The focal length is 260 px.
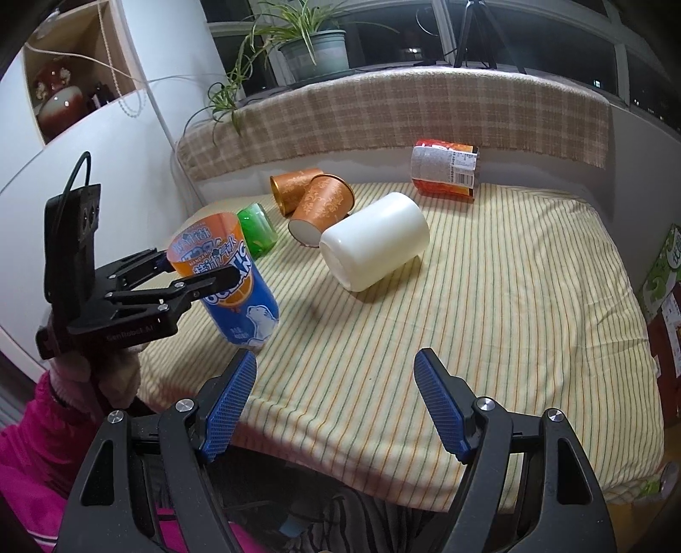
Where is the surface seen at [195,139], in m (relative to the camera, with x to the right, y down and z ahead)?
(-0.329, -0.337, 0.483)

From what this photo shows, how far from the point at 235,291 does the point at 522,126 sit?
1.452 ft

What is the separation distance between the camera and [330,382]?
0.679 ft

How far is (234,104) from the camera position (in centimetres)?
37.8

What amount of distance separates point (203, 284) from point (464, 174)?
1.063ft

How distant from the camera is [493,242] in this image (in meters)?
0.266

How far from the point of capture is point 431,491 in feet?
0.422

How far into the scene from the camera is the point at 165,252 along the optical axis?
20.1 cm

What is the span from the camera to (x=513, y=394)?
153 millimetres

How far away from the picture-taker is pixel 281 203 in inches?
15.34

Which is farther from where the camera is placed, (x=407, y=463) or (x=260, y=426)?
(x=260, y=426)

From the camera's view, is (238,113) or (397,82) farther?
(238,113)

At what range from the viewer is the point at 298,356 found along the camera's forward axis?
0.233 m

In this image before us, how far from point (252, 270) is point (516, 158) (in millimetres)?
418

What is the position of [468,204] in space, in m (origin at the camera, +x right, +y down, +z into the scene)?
(0.188, -0.110, 0.324)

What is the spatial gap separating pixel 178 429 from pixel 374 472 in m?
0.147

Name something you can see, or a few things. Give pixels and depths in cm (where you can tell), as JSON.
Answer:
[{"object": "green cup", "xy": [256, 230], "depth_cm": 33.0}, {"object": "striped table", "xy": [490, 319], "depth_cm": 20.4}, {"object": "white cup", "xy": [375, 243], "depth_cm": 22.8}, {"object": "red-labelled cup", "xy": [445, 168], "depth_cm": 30.5}, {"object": "potted plant", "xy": [315, 47]}, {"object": "plaid-covered ledge", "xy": [404, 111], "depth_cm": 33.2}]

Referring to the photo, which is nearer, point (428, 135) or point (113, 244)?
point (428, 135)
